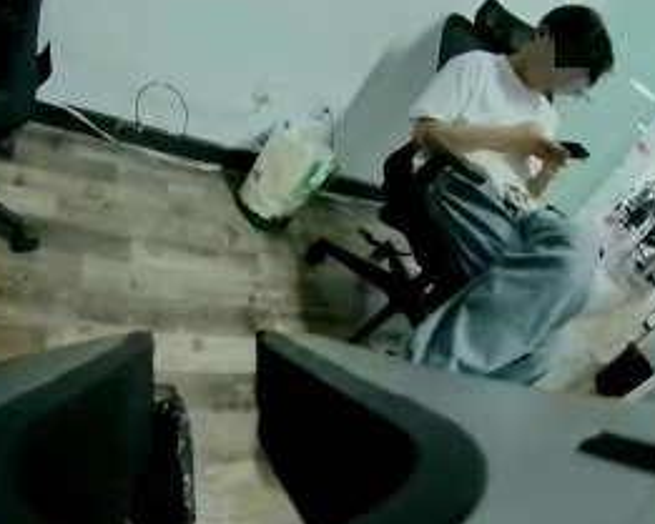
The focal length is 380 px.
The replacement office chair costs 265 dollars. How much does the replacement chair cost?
The replacement chair costs 265 dollars.
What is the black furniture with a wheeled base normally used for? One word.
Sitting
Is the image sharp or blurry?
Somewhat blurry
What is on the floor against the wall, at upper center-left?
A white and green bag
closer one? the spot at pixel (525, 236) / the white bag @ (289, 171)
spot at pixel (525, 236)
